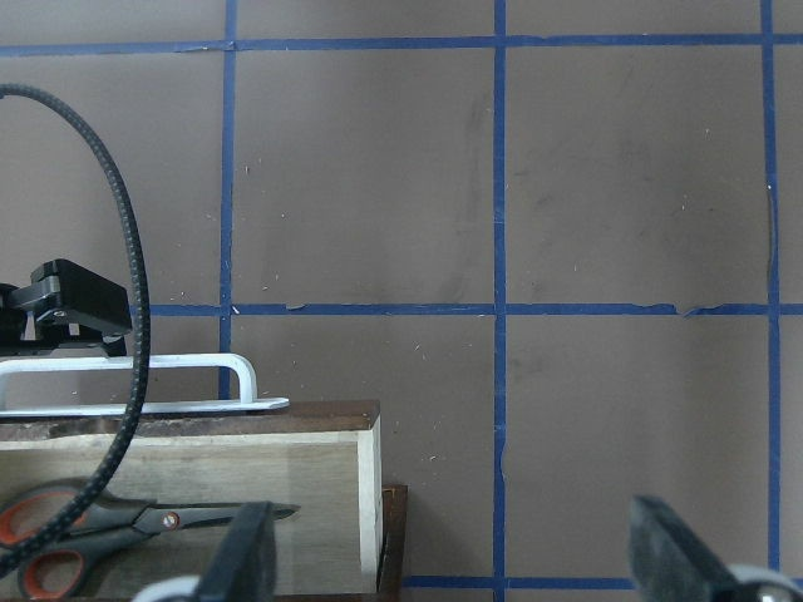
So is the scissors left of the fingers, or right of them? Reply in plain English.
Looks like left.
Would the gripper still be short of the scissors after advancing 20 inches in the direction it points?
No
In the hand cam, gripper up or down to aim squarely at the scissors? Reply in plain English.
Move the hand down.
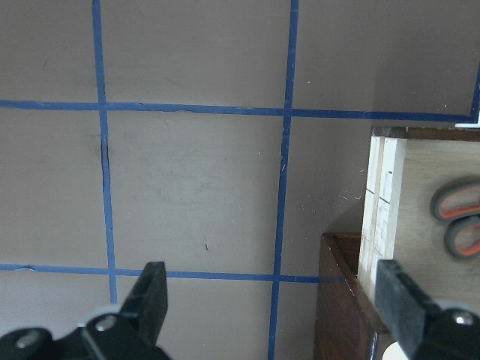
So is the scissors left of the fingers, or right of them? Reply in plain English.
Looks like right.
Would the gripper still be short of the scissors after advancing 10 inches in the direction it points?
No
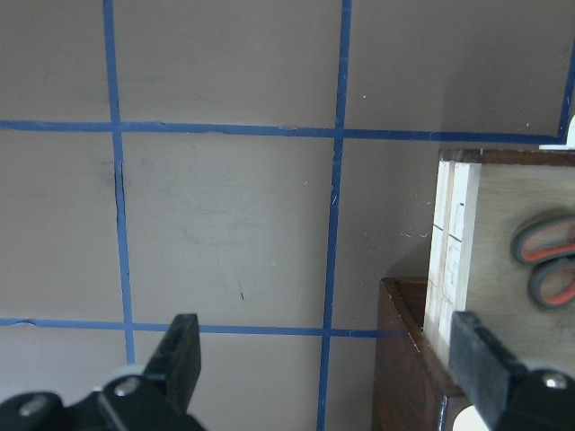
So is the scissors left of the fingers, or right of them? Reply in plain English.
Looks like right.
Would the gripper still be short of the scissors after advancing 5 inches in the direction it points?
Yes
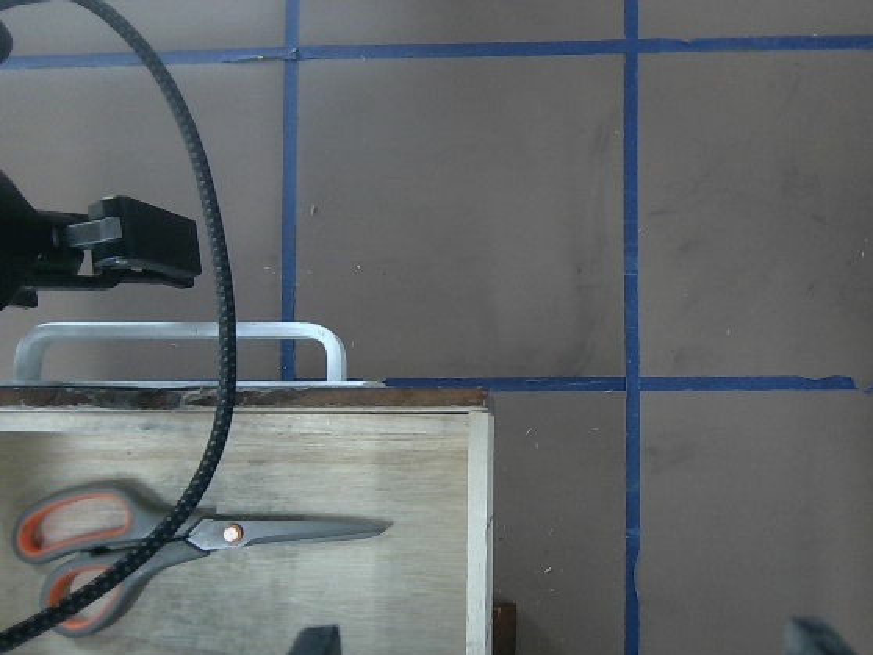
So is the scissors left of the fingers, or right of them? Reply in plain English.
Looks like left.
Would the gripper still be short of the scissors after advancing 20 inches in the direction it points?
No
